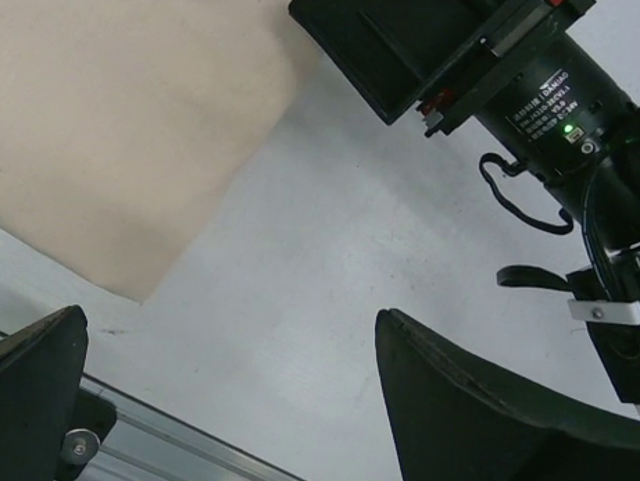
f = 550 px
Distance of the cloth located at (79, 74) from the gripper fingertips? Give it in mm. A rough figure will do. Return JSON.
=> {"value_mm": 187}
